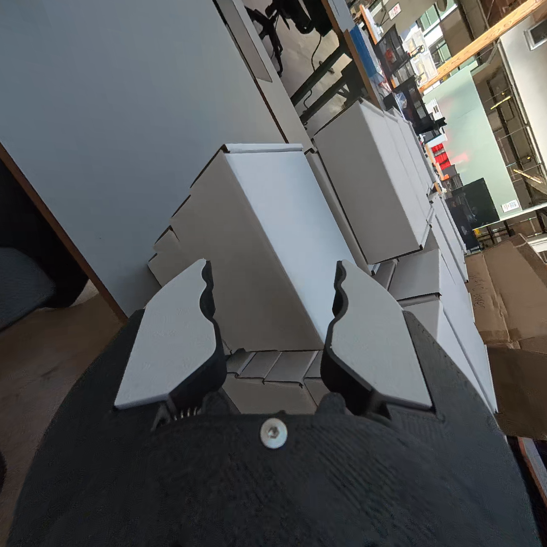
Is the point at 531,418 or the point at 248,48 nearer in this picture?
the point at 531,418

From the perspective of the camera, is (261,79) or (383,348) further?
(261,79)

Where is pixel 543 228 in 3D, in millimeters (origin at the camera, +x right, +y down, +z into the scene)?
(5829, -964, 4961)

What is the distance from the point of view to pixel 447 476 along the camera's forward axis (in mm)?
44

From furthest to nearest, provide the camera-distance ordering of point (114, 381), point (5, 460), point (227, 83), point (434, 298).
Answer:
point (5, 460), point (227, 83), point (434, 298), point (114, 381)

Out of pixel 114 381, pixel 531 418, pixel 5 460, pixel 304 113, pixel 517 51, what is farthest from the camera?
pixel 517 51

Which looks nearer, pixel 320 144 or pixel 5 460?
pixel 320 144

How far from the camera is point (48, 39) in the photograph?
0.966ft

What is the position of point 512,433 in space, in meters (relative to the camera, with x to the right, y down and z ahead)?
(0.364, 0.243, 0.350)

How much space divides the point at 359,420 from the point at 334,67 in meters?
5.60

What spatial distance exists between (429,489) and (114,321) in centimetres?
106.6

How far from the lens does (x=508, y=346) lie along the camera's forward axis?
0.32 metres

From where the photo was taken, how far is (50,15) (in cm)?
30.4

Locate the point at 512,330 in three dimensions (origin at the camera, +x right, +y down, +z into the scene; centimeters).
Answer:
(34.7, 8.2, 33.2)

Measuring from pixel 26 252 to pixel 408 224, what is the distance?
0.43m

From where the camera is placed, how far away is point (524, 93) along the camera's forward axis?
4.64 m

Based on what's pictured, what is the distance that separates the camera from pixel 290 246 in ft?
0.57

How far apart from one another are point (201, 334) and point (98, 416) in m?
0.03

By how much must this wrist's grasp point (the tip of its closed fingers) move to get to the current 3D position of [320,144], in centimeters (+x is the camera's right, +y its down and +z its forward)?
(4.9, -12.7, 9.5)

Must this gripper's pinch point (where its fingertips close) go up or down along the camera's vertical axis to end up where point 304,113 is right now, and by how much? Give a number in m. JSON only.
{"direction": "up", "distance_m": 1.424}

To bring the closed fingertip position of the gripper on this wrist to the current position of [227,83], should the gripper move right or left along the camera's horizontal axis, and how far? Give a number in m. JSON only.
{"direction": "left", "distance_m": 0.109}

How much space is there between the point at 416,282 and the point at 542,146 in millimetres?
7504

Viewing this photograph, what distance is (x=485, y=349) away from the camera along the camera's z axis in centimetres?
30.4

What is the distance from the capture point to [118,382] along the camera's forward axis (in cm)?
6.4

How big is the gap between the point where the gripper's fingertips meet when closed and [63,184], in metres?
0.28

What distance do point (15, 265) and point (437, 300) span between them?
16.60 inches

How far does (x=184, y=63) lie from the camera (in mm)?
457
